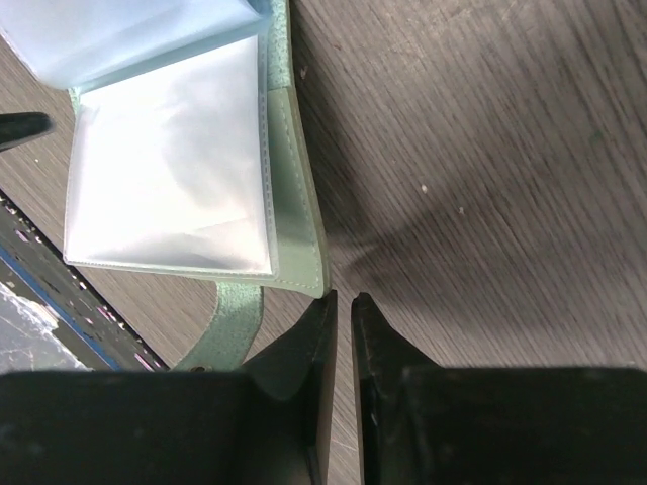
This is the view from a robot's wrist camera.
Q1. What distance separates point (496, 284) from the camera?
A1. 4.9 in

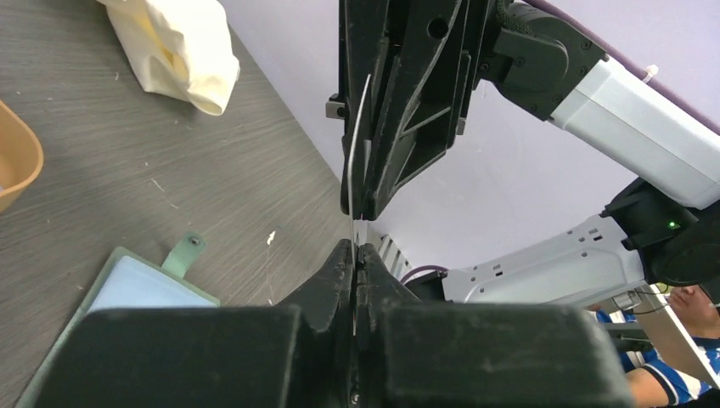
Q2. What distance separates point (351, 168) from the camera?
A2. 5.4 in

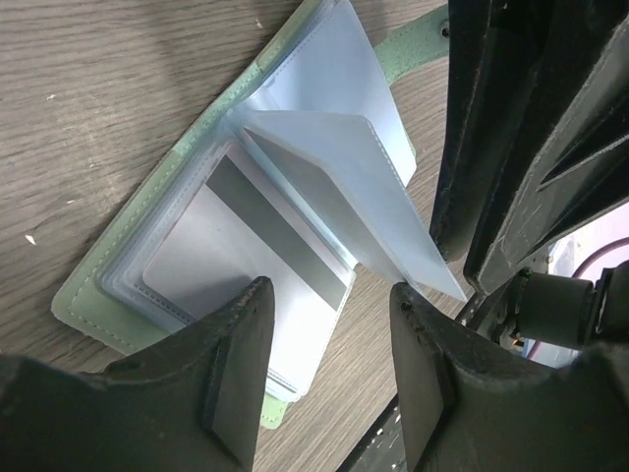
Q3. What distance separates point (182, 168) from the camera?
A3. 5.4 in

